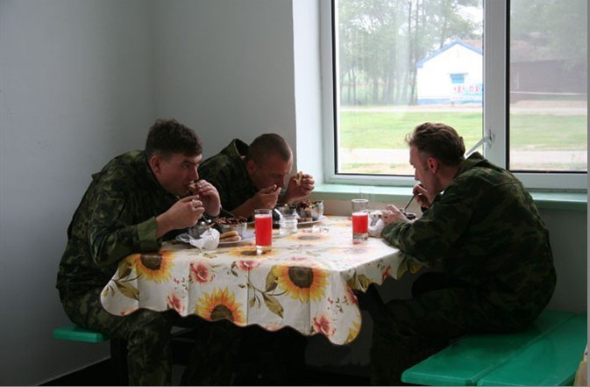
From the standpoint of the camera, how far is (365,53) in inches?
160

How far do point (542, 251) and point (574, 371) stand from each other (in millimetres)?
478

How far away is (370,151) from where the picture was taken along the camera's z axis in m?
4.12

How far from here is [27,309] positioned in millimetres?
3656

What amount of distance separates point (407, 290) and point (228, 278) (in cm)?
120

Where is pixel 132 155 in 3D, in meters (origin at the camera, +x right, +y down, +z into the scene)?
(-0.65, -0.15, 3.32)

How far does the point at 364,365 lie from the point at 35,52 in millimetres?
2058

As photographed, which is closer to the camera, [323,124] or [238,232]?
[238,232]

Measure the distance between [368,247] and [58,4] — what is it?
1.83m

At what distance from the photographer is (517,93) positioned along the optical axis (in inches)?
143

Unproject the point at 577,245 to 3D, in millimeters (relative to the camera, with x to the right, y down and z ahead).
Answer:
(1138, 209, 3355)

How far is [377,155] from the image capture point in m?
4.10

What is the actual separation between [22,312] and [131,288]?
870 mm

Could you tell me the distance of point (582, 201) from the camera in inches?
131

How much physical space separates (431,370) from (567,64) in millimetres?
1600

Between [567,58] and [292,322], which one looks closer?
[292,322]

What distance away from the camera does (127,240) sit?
2.98 metres

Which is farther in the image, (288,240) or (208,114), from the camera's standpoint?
(208,114)

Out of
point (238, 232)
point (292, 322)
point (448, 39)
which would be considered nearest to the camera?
point (292, 322)

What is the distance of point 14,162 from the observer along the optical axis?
3561 millimetres

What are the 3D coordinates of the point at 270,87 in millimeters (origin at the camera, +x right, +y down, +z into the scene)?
(-119, -514, 4035)

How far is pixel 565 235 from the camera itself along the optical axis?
3.38 meters

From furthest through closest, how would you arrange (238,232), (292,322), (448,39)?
(448,39)
(238,232)
(292,322)
